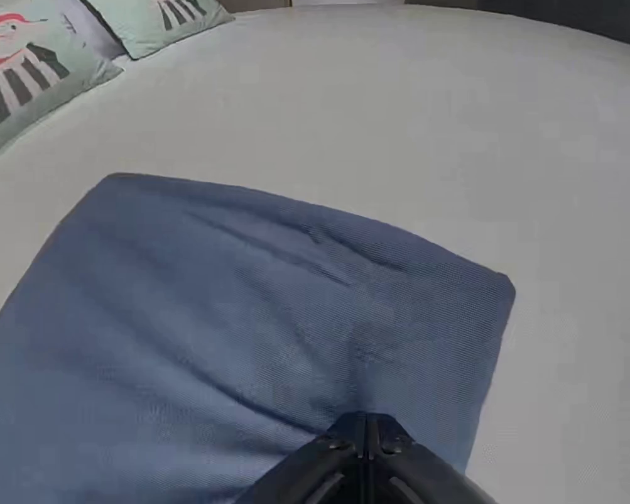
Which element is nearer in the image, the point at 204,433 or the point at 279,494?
the point at 279,494

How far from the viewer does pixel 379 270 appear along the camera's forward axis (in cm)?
15.8

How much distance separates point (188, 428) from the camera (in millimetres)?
124

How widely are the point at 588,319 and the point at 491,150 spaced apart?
0.158 m

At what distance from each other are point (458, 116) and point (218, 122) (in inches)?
9.16

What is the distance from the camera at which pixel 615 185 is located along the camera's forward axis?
20.0 centimetres

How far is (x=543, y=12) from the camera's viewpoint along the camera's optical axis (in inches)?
71.72

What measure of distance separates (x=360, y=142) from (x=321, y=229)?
0.121m

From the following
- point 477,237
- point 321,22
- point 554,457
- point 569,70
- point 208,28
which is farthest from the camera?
point 208,28

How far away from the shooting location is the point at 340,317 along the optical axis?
145 mm

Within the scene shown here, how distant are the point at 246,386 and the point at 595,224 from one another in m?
0.217

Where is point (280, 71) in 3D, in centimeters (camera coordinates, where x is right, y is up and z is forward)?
(-5.4, 24.4, 44.8)

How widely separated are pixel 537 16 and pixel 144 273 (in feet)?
9.554

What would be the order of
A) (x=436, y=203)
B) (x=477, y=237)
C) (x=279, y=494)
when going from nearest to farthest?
(x=279, y=494) → (x=477, y=237) → (x=436, y=203)

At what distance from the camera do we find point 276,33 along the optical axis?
694 millimetres

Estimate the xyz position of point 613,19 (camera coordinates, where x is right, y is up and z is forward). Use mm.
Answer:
(2058, 1760, 1586)

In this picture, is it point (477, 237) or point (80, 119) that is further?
point (80, 119)

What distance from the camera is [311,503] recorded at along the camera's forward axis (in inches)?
2.62

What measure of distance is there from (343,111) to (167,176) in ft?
0.550

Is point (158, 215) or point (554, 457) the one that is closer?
point (554, 457)

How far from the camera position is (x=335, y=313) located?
0.481 feet

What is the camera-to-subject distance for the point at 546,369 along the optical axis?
0.122 m

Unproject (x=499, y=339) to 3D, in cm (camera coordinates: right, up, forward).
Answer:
(7.5, -3.6, 13.0)
